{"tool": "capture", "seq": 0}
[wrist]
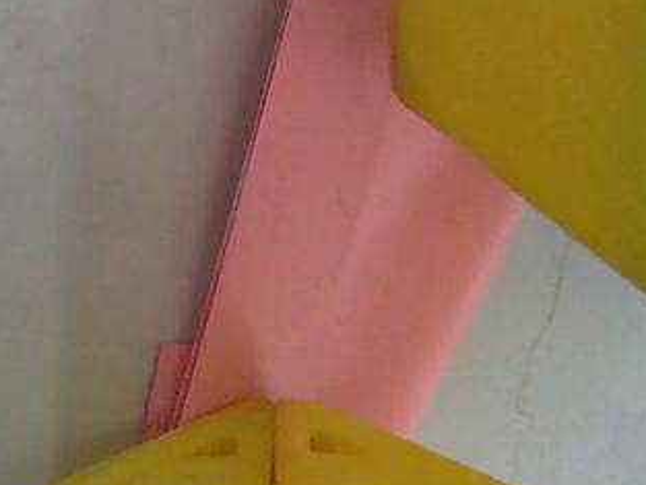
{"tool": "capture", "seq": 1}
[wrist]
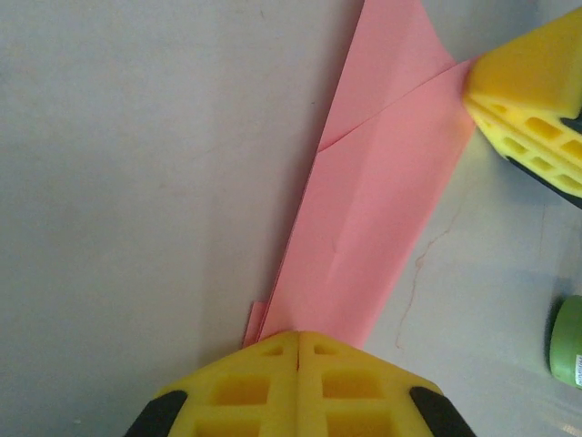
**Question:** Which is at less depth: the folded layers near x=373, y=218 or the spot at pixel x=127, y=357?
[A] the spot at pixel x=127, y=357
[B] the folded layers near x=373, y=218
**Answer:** [A]

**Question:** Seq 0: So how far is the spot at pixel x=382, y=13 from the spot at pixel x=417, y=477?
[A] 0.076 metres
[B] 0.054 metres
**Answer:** [B]

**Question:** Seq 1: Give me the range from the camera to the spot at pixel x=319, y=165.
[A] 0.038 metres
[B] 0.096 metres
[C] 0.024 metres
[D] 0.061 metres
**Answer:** [B]

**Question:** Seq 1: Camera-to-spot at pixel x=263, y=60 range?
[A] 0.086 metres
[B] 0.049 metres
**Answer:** [A]

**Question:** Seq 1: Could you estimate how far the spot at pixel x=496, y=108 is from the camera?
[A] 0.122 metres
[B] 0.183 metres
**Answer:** [A]

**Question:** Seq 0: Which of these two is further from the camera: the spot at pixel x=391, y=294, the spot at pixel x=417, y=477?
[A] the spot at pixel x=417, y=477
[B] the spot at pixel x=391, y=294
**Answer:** [B]

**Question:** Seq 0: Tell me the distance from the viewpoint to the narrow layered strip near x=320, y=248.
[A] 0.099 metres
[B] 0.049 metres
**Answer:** [A]

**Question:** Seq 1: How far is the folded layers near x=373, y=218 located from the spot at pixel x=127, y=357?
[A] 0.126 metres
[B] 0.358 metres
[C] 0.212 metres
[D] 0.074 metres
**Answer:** [D]

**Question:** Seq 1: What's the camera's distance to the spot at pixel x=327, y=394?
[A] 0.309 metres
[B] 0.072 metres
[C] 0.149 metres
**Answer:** [B]

